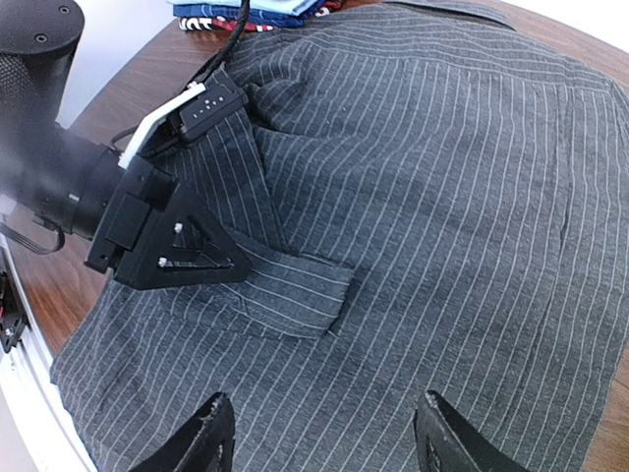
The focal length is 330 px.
Input: Sideways adjustment for the striped cloth near (418, 184) (cm)? Tell me briefly.
Output: Looks like 7.1 centimeters right.
Input: Am I supposed to move up or down in my camera frame to point at the striped cloth near (418, 184)? Tell me briefly.
Output: Direction: up.
